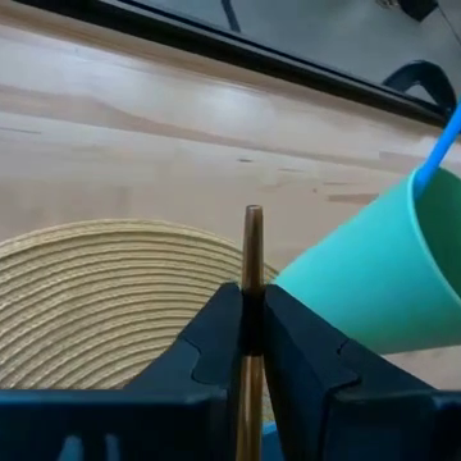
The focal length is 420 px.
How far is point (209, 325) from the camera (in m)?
0.08
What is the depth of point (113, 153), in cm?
27.1
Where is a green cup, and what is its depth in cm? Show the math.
Location: (410, 277)
Edges: (358, 214), (454, 343)
Apparent span = sqrt((454 - 358)^2 + (343 - 214)^2) = 161 px
Actual span: about 7.2 cm
Depth = focal length * actual span / apparent span = 420 * 7.2 / 161 = 18.8 cm
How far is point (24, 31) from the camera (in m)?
0.28
